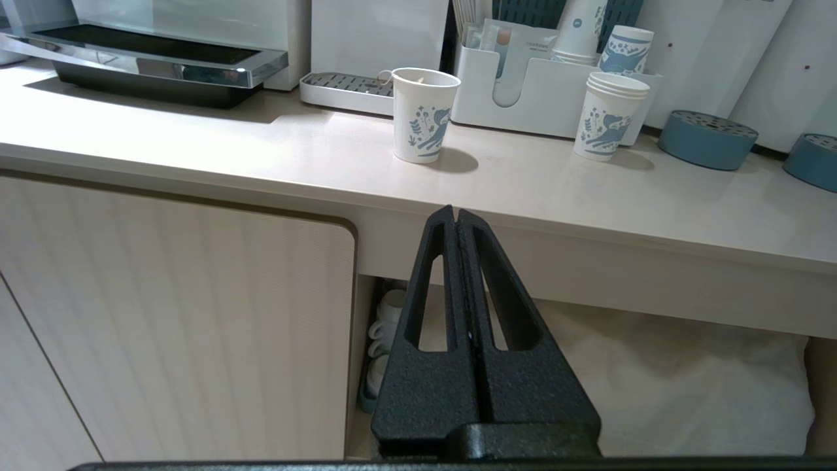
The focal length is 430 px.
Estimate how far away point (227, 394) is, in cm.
58.5
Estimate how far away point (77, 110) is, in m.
0.484
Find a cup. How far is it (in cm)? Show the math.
Pixel: (629, 41)
Edge pixels: (606, 44), (646, 56)
Apparent span = √((646 - 606)² + (56 - 44)²) = 42 px
Real span ≈ 5.4 cm
Distance = focal length × real span / apparent span = 430 × 5.4 / 42 = 55.3 cm
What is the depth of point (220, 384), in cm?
57.5
